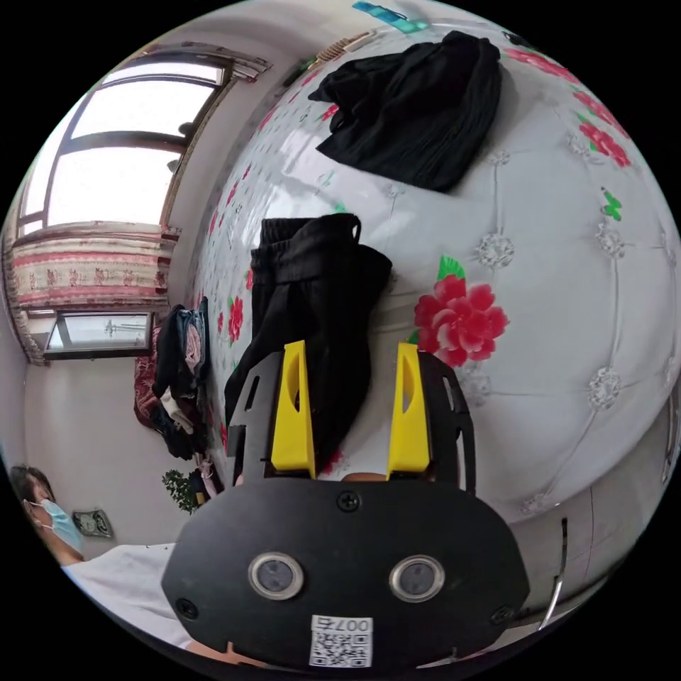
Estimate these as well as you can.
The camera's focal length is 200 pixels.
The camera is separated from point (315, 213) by 11.7 in.
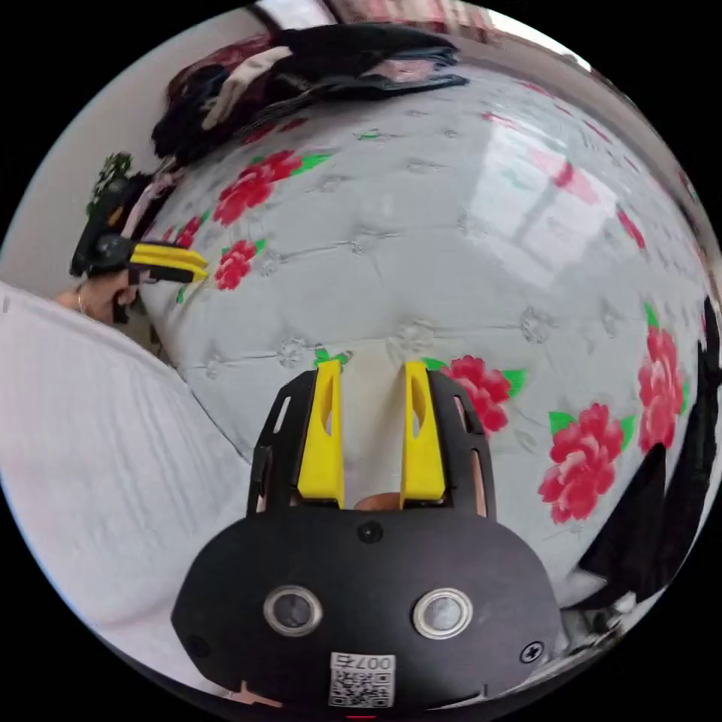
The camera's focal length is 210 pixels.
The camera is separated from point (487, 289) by 6.6 in.
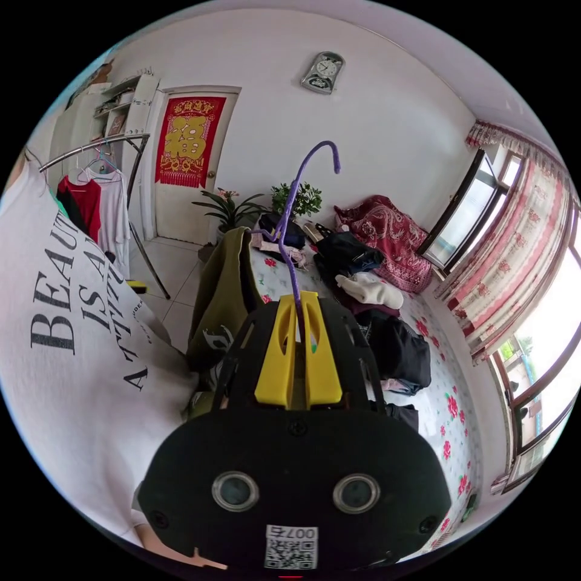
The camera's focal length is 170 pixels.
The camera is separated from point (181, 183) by 50.3 in.
